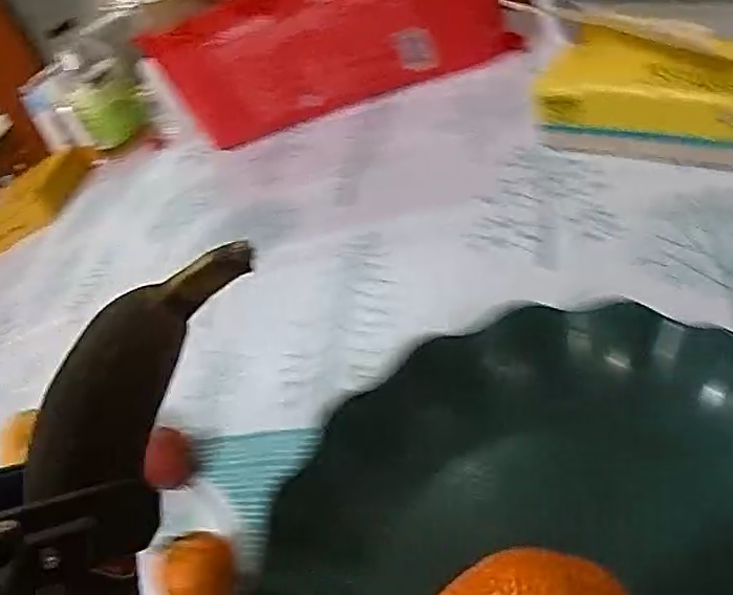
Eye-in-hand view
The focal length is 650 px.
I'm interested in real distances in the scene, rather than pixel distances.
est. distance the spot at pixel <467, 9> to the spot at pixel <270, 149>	20 centimeters
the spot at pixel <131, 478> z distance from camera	16 centimeters
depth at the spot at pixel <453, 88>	51 centimeters
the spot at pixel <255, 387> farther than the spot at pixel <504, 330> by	8 centimeters
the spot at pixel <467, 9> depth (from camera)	49 centimeters
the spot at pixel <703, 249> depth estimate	29 centimeters
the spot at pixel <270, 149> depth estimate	56 centimeters
